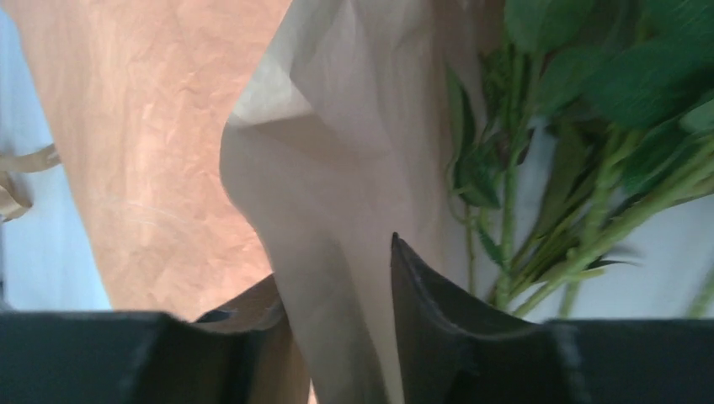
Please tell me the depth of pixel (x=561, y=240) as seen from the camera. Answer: 17.4 centimetres or so.
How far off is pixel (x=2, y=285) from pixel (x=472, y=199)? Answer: Around 74.3 centimetres, point to point.
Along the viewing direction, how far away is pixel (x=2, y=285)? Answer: Estimated at 57.1 centimetres.
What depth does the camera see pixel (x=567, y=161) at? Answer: It's roughly 16.7 centimetres from the lens.
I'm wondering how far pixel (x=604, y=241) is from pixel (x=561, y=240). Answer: 1.9 centimetres or so.
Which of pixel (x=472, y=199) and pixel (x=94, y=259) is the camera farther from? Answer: Pixel (x=94, y=259), it's more distant.
